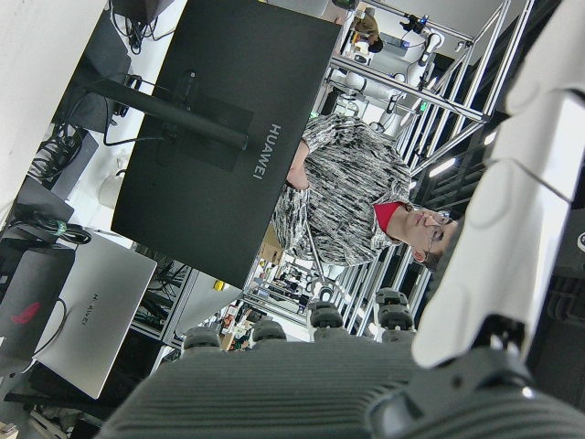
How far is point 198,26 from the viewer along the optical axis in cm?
83.3

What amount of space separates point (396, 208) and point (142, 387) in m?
1.49

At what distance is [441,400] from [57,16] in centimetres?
67.8

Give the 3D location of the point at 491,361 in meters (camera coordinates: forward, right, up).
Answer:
(0.080, 0.037, -0.026)

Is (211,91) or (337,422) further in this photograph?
(211,91)

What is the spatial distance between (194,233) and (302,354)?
75.1 centimetres

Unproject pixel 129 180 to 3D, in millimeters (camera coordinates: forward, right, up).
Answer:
(870, -337, 86)

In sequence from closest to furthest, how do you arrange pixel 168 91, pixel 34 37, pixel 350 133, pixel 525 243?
pixel 525 243, pixel 34 37, pixel 168 91, pixel 350 133

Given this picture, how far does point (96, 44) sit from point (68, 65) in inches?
5.27

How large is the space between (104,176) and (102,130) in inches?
5.67

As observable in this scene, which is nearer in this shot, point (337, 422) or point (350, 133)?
point (337, 422)

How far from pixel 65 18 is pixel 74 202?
0.44 metres

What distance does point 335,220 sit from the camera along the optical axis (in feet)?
4.93

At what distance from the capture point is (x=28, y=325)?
830mm

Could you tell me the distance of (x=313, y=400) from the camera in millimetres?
95

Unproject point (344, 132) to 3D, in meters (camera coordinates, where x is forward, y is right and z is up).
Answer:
(1.503, 0.179, 0.321)

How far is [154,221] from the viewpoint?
2.819 ft

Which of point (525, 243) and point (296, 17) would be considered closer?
point (525, 243)

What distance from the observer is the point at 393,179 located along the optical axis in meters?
1.56

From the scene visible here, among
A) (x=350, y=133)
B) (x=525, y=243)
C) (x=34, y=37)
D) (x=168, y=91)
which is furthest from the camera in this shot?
(x=350, y=133)

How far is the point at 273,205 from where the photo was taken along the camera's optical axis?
0.81 metres

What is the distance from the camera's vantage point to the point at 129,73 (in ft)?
2.99

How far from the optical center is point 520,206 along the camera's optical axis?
89 mm
